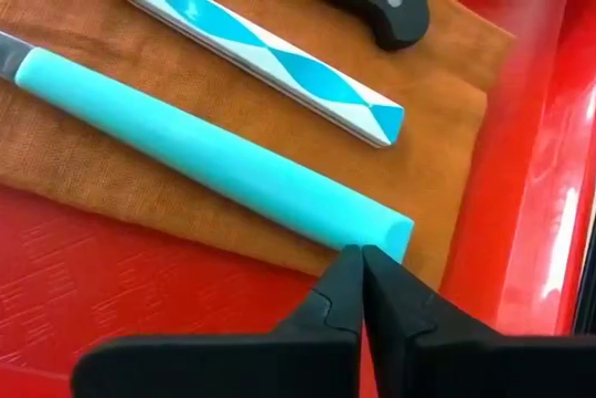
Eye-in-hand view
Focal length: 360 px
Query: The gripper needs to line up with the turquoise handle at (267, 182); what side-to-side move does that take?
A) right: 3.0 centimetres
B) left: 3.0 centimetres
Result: B)
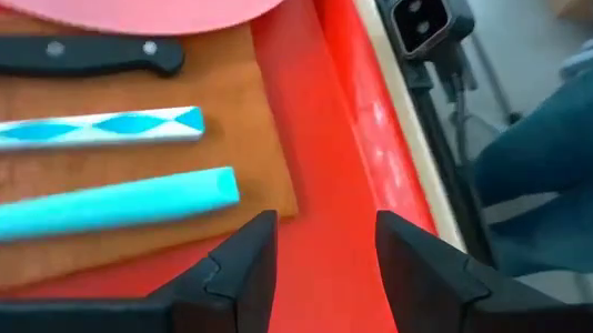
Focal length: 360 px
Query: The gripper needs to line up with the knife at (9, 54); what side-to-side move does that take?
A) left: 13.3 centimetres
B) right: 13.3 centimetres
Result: A)
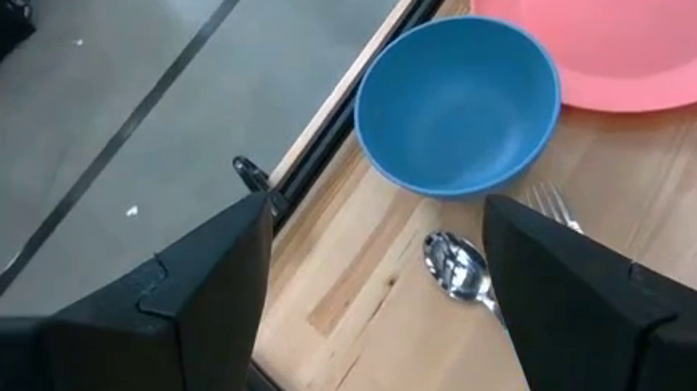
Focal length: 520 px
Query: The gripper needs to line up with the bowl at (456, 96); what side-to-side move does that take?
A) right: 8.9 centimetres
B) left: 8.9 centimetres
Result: A)
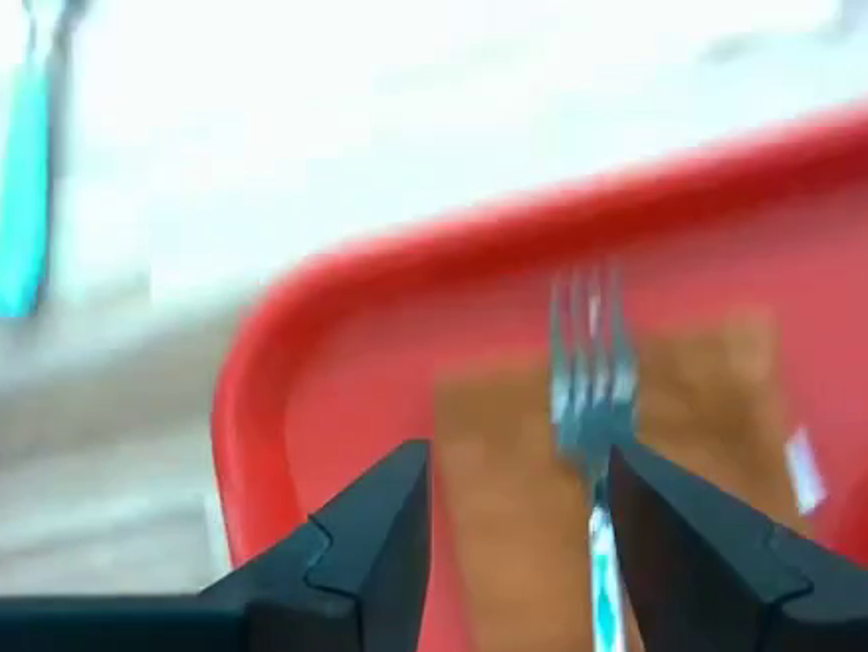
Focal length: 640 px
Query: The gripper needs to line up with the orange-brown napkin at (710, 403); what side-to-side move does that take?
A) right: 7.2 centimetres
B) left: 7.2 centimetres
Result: A)
